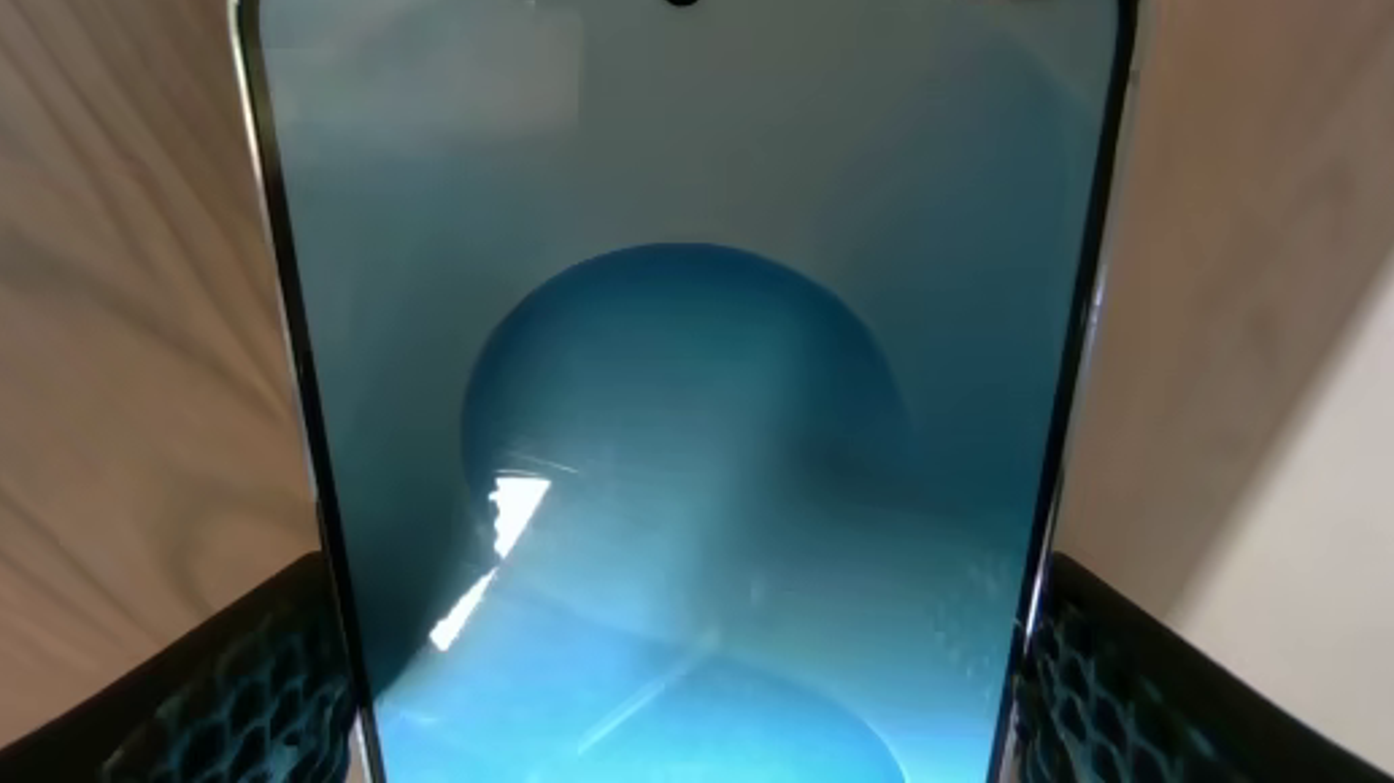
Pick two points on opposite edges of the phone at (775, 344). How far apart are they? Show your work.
Actual span ≈ 7.1 cm
Endpoints: (290, 344), (1084, 344)
Apparent span = 1084 - 290 = 794 px
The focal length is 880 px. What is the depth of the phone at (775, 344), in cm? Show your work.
Distance = focal length × actual span / apparent span = 880 × 7.1 / 794 = 7.9 cm
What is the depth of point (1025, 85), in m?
0.070
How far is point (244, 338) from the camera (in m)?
0.234
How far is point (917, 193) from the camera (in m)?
0.074
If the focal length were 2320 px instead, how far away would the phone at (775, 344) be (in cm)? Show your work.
Distance = focal length × actual span / apparent span = 2320 × 7.1 / 794 = 20.7 cm
